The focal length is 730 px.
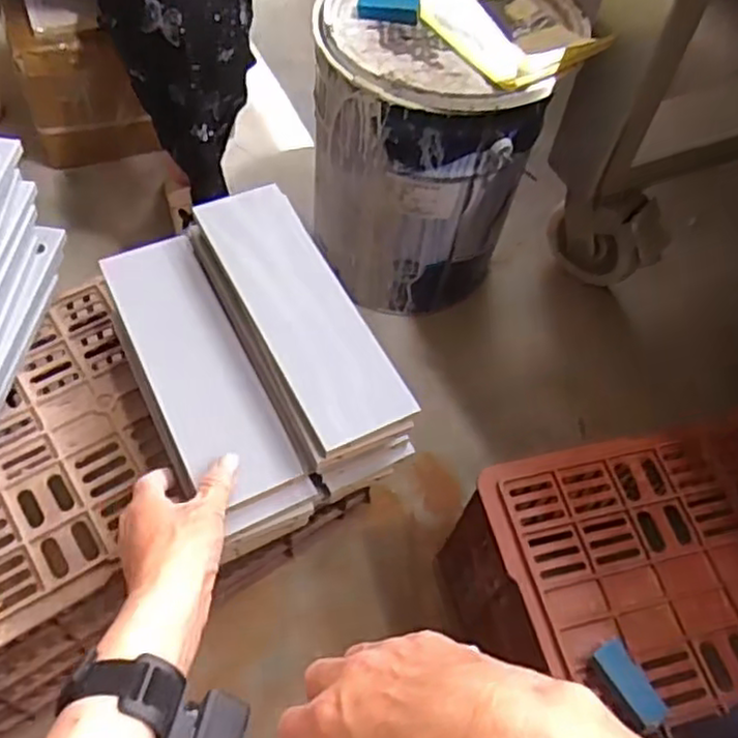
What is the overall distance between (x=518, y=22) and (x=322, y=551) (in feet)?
2.073

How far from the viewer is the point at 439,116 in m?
0.731

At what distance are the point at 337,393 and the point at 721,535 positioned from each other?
36.9cm

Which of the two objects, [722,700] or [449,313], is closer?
[722,700]

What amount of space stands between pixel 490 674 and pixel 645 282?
3.020ft

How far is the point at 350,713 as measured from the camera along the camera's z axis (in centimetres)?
32.6

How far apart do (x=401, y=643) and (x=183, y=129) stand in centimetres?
64.6

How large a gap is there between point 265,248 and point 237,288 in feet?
0.175

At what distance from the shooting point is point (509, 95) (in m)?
0.714

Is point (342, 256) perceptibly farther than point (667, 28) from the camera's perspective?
Yes

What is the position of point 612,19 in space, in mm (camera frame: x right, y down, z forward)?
(256, -368, 759)

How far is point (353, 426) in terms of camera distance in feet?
1.818

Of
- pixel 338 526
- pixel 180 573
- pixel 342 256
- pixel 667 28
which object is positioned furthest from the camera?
pixel 342 256

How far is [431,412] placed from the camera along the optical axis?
3.157ft

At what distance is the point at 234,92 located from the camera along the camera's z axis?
83.8cm

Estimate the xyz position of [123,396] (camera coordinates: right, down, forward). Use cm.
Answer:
(-22.5, 2.5, 66.5)

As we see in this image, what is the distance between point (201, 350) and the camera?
24.22 inches

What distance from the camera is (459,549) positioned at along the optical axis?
776mm

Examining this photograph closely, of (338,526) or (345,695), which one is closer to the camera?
(345,695)

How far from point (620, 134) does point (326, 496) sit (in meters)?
0.539

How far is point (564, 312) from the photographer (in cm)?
106.0

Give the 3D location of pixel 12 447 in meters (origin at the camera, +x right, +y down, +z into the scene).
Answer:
(-0.309, 0.068, 0.630)

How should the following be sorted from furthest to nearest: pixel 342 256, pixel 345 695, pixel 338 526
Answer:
pixel 342 256 > pixel 338 526 > pixel 345 695
